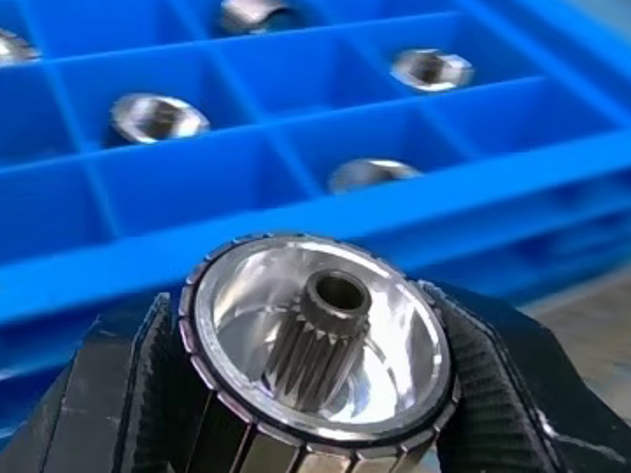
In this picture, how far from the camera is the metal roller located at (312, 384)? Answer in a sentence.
The camera depth at the metal roller located at (312, 384) is 80 mm.

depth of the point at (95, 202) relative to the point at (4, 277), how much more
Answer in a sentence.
The point at (95, 202) is farther from the camera than the point at (4, 277) by 49 mm.

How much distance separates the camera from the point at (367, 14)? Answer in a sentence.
The z-distance from the camera to the point at (367, 14) is 317 mm.

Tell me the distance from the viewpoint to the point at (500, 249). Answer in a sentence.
The point at (500, 249) appears at a camera distance of 210 mm.

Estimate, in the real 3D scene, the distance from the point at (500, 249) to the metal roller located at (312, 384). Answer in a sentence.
A straight line from the point at (500, 249) to the metal roller located at (312, 384) would be 140 mm long.

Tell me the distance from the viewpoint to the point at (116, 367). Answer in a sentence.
The point at (116, 367) sits 74 mm from the camera.

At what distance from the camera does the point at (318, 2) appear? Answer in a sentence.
The distance between the camera and the point at (318, 2) comes out to 283 mm.

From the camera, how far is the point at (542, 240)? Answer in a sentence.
The camera sees the point at (542, 240) at a depth of 215 mm.

